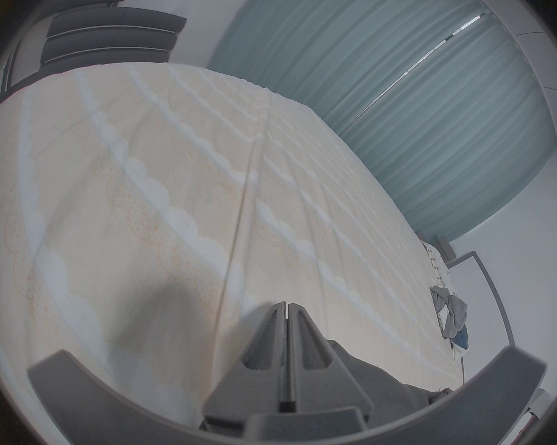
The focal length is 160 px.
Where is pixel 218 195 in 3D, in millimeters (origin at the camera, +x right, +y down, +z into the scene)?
(-49, -22, 126)

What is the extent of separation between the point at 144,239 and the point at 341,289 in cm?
17.4

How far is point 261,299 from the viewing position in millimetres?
101

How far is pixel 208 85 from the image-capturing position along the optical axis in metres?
0.24

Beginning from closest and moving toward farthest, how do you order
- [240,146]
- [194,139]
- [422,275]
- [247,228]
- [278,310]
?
[278,310], [247,228], [194,139], [240,146], [422,275]

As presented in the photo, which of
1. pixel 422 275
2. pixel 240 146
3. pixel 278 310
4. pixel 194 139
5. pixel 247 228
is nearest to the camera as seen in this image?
pixel 278 310

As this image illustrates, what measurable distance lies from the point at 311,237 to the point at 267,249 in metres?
0.06

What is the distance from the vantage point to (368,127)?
44.15 inches

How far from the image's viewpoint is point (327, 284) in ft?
0.48

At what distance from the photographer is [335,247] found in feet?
0.62

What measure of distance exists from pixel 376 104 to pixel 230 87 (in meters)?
1.32

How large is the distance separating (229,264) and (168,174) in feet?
0.27

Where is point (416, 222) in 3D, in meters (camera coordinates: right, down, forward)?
(1.445, -0.007, 1.363)

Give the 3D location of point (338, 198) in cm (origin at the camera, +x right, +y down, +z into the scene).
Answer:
(11.1, -4.5, 28.5)

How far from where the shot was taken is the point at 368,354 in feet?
0.41

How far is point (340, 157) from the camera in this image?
0.54 meters

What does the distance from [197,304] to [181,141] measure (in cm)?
14.4

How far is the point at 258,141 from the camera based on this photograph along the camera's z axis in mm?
215

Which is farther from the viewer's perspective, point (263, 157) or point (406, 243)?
point (406, 243)

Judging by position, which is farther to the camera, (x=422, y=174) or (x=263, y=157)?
(x=422, y=174)

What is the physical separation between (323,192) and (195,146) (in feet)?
0.63

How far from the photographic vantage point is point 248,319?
0.288ft
